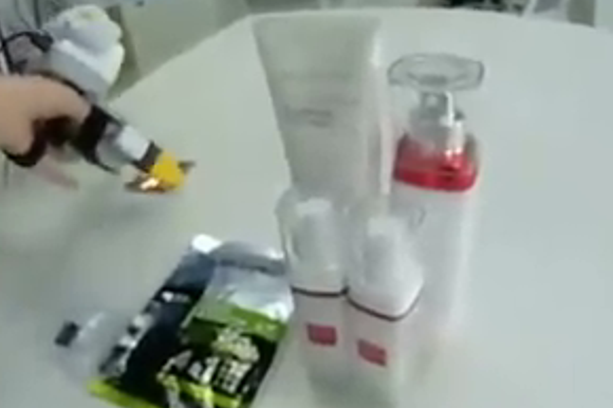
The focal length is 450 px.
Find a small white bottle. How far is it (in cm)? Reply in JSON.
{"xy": [383, 261], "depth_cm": 16.9}
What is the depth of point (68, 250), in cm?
41.8
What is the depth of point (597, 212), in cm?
31.0
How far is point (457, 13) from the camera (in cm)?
84.3
